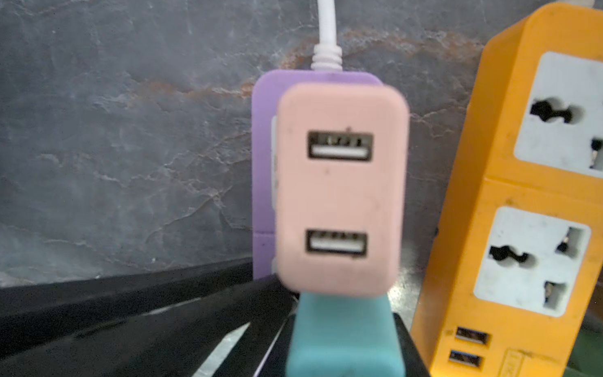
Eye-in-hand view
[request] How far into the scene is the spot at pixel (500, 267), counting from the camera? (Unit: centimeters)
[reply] 9 cm
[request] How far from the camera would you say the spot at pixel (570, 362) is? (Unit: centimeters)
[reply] 11 cm
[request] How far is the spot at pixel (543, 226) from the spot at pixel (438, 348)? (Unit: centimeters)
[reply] 6 cm
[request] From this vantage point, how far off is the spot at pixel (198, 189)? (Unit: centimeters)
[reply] 14 cm
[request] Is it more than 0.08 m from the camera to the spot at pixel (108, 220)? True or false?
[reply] true
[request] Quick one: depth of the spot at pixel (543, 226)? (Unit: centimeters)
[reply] 9 cm
